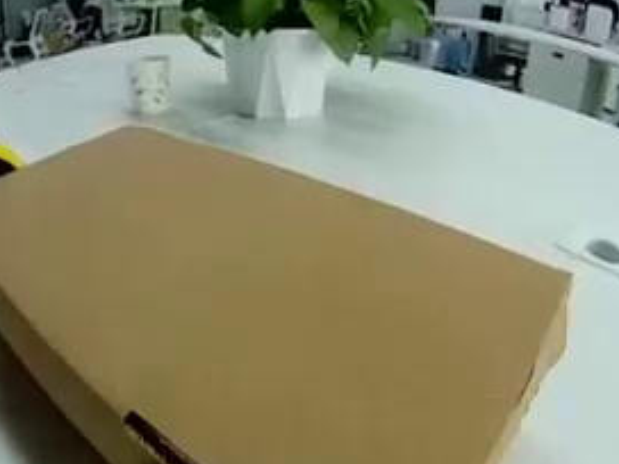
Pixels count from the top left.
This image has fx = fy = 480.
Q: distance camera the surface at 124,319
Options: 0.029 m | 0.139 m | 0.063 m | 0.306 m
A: 0.139 m
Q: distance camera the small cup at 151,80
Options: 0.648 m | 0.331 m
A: 0.648 m
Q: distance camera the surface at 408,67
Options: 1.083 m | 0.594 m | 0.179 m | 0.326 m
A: 1.083 m
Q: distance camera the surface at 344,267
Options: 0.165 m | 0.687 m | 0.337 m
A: 0.165 m
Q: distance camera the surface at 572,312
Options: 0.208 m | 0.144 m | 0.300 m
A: 0.300 m
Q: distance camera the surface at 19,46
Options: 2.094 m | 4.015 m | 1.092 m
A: 4.015 m
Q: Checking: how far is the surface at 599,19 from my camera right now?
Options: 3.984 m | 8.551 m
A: 3.984 m
